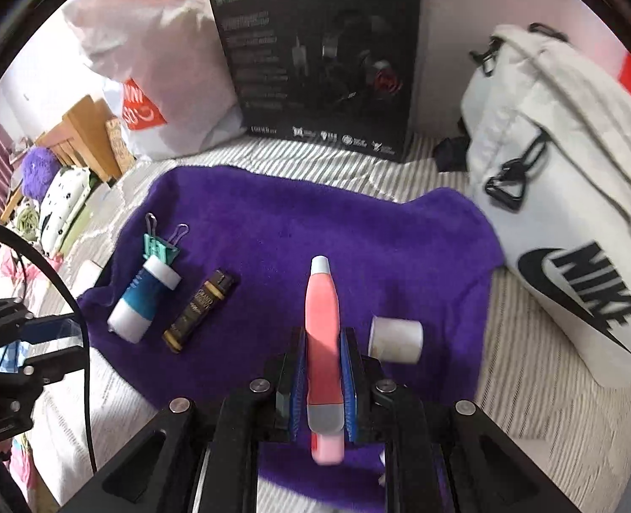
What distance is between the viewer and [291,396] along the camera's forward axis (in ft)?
0.238

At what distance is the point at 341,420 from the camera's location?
97mm

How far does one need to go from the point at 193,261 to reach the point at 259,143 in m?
0.185

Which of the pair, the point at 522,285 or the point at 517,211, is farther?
the point at 522,285

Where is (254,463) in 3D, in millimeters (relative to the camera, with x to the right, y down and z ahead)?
(-16, 52, 49)

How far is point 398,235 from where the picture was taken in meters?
0.198

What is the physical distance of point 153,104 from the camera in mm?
216

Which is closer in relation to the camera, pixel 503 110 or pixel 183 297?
pixel 503 110

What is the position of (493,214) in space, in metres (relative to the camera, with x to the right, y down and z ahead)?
(0.139, -0.035, 0.168)

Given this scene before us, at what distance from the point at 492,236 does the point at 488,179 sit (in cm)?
4.1

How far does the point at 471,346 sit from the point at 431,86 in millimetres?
290

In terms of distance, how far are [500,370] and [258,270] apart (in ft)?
0.707

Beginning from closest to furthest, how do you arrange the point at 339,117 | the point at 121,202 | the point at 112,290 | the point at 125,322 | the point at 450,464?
the point at 450,464
the point at 125,322
the point at 112,290
the point at 339,117
the point at 121,202

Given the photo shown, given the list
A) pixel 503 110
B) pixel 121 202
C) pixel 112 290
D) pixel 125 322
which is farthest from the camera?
pixel 121 202

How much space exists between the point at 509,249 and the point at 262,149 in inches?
11.76

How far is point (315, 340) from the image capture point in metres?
0.114

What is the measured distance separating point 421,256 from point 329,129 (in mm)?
179

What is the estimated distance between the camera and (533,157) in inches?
4.69

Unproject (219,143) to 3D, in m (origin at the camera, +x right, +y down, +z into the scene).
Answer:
(-0.136, -0.161, 0.328)

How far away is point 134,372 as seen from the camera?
161 millimetres

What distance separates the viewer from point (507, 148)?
0.135 metres

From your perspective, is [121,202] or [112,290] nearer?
[112,290]

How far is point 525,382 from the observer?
0.459ft
